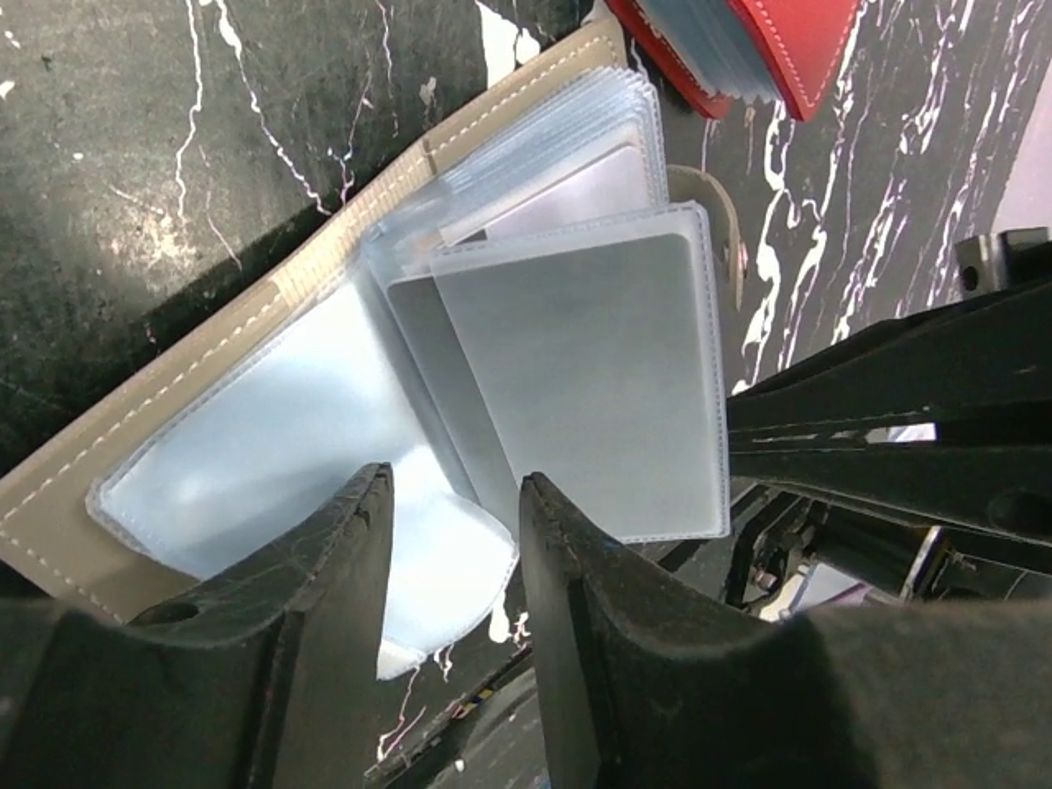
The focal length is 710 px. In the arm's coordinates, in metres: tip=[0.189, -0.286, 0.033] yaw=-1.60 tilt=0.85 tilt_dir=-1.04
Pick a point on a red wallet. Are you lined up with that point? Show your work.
Red wallet: pixel (793, 41)
Spot straight below the gripper: (422, 468)
Error right in the image ≈ 0.093 m
Error up in the image ≈ 0.085 m
Image right, in the arm's axes = (cos(yaw), sin(yaw)) = (cos(-1.60), sin(-1.60)) = (-0.029, -1.000)
Image up, in the arm's axes = (-sin(yaw), cos(yaw)) = (1.000, -0.029)
Move = error right × image right + error up × image up = 0.093 × (-0.029, -1.000) + 0.085 × (1.000, -0.029) = (0.082, -0.095) m
Target = tip + move = (0.189, -0.286) + (0.082, -0.095) = (0.271, -0.381) m
Length of the move = √(0.082² + (-0.095)²) = 0.125 m
Lined up (within 0.02 m)? 0.125 ≥ 0.02, so no
